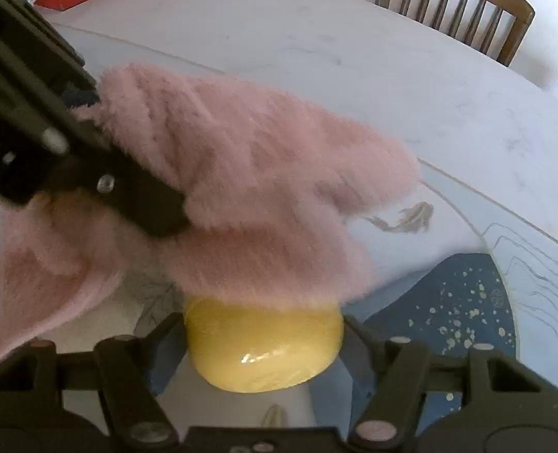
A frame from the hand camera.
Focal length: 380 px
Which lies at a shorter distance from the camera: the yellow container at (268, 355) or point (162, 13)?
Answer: yellow container at (268, 355)
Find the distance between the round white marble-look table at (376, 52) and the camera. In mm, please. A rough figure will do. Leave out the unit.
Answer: 374
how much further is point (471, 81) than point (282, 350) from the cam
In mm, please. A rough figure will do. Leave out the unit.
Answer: 256
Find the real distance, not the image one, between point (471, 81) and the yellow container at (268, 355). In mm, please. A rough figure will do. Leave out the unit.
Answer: 396
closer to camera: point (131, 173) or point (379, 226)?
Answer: point (131, 173)
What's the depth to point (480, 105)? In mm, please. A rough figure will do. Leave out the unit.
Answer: 341
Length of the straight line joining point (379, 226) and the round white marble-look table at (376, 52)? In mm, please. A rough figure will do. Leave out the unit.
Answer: 242
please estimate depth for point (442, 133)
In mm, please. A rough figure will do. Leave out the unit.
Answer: 298
